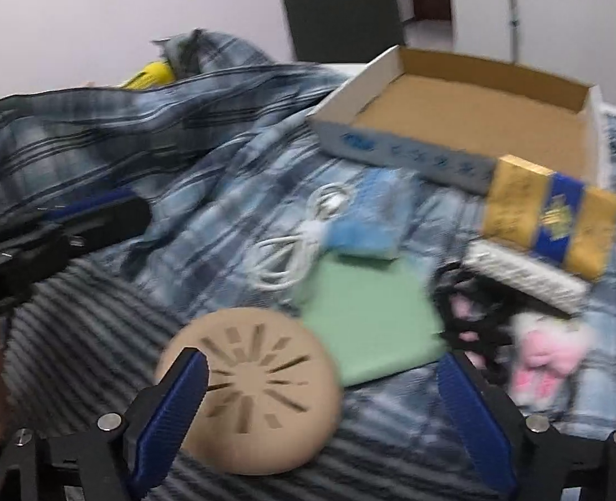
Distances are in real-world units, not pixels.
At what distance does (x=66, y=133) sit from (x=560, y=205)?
1.244 feet

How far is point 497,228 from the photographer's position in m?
0.18

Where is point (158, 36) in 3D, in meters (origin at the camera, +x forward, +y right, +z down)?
(1.386, -0.777, -1.105)

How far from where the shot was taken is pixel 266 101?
349 mm

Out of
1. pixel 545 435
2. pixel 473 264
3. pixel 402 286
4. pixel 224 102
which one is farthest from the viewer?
pixel 224 102

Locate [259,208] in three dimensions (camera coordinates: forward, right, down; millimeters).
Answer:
(273, -40, -34)

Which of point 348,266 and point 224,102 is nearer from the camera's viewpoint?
point 348,266

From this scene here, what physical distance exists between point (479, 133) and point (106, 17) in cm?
171.1

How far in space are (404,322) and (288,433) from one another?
85 millimetres

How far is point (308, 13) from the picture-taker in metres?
0.89

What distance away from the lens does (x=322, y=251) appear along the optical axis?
222mm

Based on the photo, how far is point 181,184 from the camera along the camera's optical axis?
0.28 metres

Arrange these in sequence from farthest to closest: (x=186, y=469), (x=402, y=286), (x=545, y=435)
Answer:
1. (x=402, y=286)
2. (x=186, y=469)
3. (x=545, y=435)

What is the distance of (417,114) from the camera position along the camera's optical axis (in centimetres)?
31.6

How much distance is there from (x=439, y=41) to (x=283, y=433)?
11.333ft

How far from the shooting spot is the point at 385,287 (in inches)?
7.59

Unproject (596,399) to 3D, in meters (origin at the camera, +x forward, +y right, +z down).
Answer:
(0.116, 0.149, 0.076)

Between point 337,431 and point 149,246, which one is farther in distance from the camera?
point 149,246

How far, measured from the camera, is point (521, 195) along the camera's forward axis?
17.3cm

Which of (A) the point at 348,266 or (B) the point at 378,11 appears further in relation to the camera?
(B) the point at 378,11

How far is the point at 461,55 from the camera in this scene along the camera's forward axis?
31.2 cm

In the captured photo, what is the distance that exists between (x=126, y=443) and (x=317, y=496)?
0.09m

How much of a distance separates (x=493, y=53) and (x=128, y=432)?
1.52m
